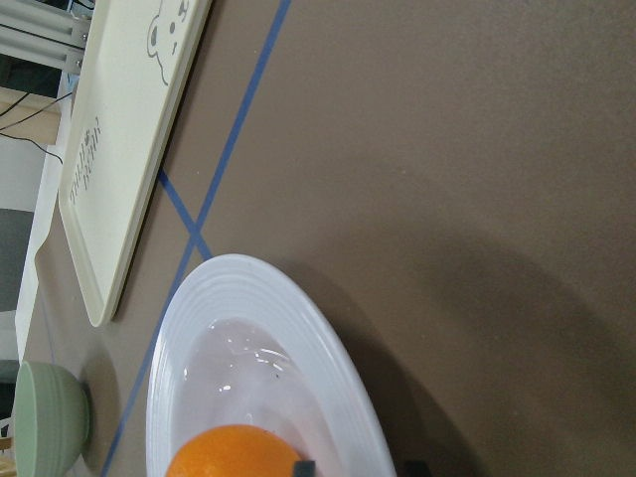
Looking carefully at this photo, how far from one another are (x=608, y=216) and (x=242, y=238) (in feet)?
0.645

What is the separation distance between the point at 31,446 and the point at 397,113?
0.554 m

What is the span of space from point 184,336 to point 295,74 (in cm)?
15.4

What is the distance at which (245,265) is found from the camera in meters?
0.200

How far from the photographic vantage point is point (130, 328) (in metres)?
0.415

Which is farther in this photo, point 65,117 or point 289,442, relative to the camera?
point 65,117

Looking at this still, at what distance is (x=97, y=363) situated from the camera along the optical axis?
484 millimetres

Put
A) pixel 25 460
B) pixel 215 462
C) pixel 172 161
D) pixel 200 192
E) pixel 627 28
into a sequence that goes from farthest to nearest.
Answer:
pixel 25 460, pixel 172 161, pixel 200 192, pixel 215 462, pixel 627 28

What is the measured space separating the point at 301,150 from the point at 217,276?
0.256 feet

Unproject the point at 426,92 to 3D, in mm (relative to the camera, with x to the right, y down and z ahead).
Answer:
(43, -57, 181)

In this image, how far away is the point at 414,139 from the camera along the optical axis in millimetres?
184

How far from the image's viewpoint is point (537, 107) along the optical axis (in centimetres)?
14.7

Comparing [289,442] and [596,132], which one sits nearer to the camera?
[596,132]

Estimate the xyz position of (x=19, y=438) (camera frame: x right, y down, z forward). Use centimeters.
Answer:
(-34.1, 23.1, 52.1)

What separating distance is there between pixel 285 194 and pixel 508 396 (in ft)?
0.482

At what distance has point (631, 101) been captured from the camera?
0.418 feet

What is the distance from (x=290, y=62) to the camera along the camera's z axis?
0.251 metres

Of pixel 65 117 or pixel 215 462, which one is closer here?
pixel 215 462

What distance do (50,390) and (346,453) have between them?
431 millimetres

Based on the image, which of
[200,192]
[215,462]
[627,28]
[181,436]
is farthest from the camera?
[200,192]

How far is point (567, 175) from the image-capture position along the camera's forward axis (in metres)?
0.139

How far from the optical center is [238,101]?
0.291 m

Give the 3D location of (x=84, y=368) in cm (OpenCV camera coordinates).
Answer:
(-26.5, 15.0, 52.1)
